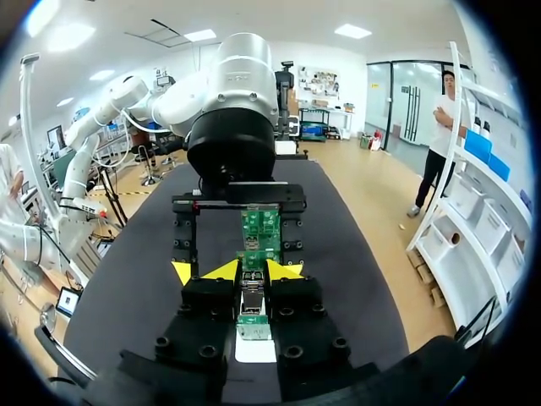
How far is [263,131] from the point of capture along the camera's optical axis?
0.118 m

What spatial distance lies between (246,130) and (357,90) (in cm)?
491.4

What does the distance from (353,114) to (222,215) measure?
183.80 inches

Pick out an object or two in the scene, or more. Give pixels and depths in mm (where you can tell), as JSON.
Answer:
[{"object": "module", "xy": [252, 312], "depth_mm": 125}, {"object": "card", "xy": [260, 231]}]

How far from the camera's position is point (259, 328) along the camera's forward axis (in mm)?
153

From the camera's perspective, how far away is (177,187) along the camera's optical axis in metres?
0.622

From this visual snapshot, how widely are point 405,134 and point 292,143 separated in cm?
274.3

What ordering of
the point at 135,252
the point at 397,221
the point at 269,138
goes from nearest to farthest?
the point at 269,138 → the point at 135,252 → the point at 397,221

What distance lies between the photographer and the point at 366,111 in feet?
12.184

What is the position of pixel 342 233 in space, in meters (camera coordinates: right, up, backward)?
(0.208, -0.090, -0.407)

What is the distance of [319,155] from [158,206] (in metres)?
2.891

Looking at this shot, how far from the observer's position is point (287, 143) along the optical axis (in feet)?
7.448

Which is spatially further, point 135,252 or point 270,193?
point 135,252

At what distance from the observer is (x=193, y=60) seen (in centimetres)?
302.8

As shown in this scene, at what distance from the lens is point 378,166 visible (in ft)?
8.526

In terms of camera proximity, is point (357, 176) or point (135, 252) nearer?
point (135, 252)

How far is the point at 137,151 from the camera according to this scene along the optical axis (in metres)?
2.093

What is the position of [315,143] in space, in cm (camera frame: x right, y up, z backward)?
(119.0, 114.0, -353.6)
